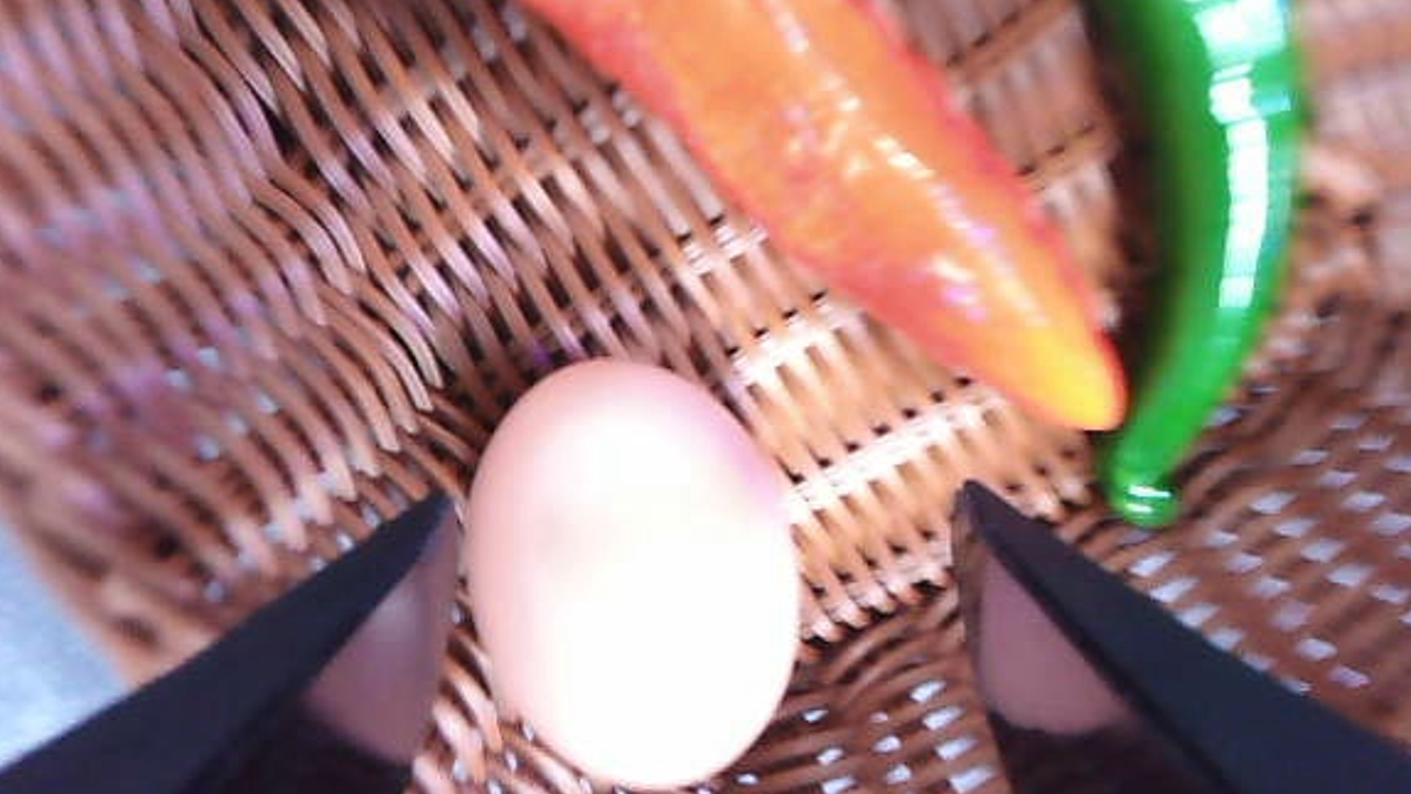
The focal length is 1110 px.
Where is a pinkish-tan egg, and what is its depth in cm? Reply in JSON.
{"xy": [635, 571], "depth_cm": 14.1}
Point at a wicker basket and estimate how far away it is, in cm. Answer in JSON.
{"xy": [276, 224], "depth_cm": 16.0}
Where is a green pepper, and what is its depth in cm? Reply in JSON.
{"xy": [1159, 28], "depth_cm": 14.5}
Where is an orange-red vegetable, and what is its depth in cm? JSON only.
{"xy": [716, 55], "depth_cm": 13.8}
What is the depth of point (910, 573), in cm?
18.4
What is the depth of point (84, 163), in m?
0.137
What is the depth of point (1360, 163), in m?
0.167
